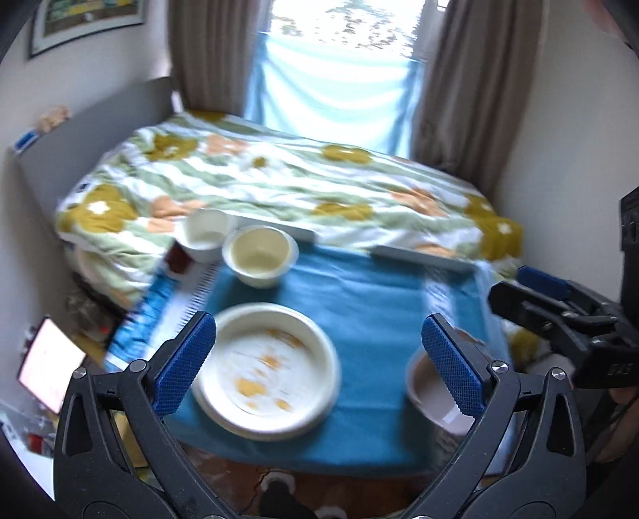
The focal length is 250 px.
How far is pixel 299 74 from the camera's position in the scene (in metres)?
1.210

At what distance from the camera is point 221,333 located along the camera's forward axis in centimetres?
30.4

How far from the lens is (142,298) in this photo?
332mm

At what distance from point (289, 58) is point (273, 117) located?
0.414 m

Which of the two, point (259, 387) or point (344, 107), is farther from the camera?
point (344, 107)

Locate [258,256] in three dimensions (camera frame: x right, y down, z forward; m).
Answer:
(-0.111, 0.022, 0.438)

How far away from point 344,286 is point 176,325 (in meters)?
0.297

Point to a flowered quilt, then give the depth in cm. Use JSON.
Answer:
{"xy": [279, 187], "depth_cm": 92.6}

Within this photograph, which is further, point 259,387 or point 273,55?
point 273,55

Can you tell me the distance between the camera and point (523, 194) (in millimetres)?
948

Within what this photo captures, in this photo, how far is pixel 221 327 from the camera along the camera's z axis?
305 millimetres

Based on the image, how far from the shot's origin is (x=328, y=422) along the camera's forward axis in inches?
10.48

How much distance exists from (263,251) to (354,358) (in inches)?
9.53

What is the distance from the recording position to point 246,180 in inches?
36.84

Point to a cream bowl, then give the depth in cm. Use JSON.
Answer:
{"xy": [260, 255], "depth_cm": 43.9}

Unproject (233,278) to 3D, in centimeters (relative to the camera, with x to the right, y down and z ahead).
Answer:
(-15.2, 6.0, 41.6)

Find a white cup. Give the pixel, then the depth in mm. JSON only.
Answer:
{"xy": [205, 234], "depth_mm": 462}

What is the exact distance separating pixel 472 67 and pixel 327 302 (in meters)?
1.332

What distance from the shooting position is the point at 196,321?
98 mm

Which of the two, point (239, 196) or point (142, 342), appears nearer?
point (142, 342)

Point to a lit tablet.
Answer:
[48, 371]
